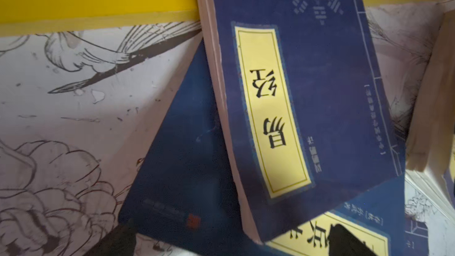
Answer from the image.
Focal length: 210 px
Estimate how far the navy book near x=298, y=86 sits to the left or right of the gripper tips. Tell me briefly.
Looks like 4.2 cm to the right.
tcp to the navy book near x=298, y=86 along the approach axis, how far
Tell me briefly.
About 6.3 cm, forward only.
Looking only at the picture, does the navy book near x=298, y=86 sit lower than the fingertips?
No.
